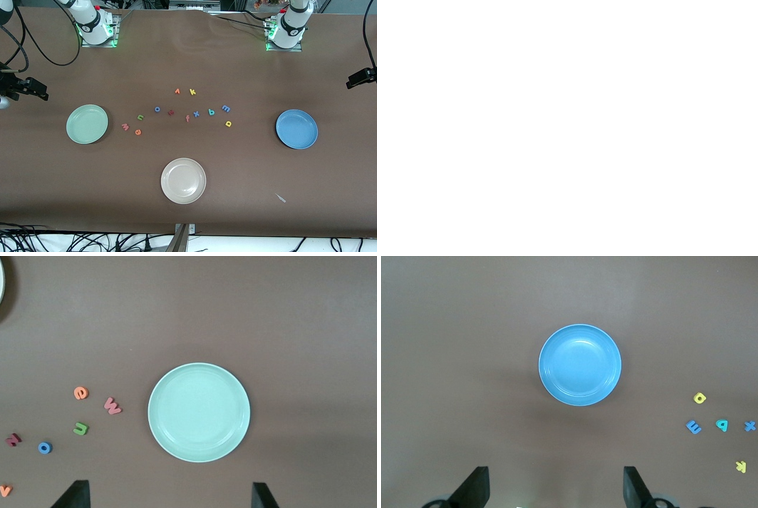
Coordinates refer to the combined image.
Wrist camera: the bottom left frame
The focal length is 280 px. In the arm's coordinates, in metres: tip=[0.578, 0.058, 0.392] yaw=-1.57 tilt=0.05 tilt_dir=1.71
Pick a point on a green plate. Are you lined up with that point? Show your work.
Green plate: at (198, 413)
Spot straight below the gripper: (193, 393)
Gap right in the picture: about 0.010 m
Gap up in the picture: about -0.040 m
Picture right, in the arm's axes = (cos(yaw), sin(yaw)) = (cos(-1.57), sin(-1.57)) = (0.001, -1.000)
Picture up, in the arm's axes = (-sin(yaw), cos(yaw)) = (1.000, 0.001)
Move = gap right * picture right + gap up * picture up = 0.010 * (0.001, -1.000) + (-0.040) * (1.000, 0.001) = (-0.040, -0.010) m
New position = tip + move = (0.578, 0.058) + (-0.040, -0.010) = (0.538, 0.048) m
Length of the move = sqrt((-0.040)^2 + (-0.010)^2) = 0.041 m
Lined up (within 0.02 m)? 0.041 >= 0.02, so no
